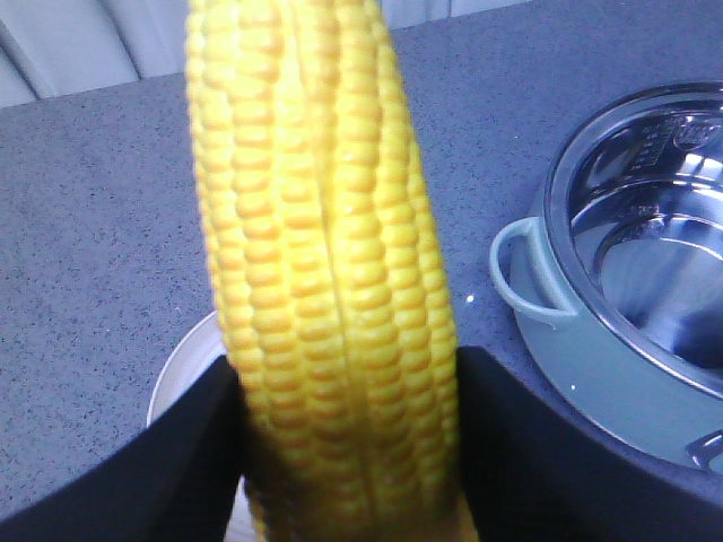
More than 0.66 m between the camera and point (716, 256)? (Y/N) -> N
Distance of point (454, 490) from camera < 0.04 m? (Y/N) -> N
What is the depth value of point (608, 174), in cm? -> 40.2 cm
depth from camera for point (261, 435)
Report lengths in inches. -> 3.3 in
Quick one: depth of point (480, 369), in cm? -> 9.5 cm
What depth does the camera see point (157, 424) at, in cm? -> 8.3 cm
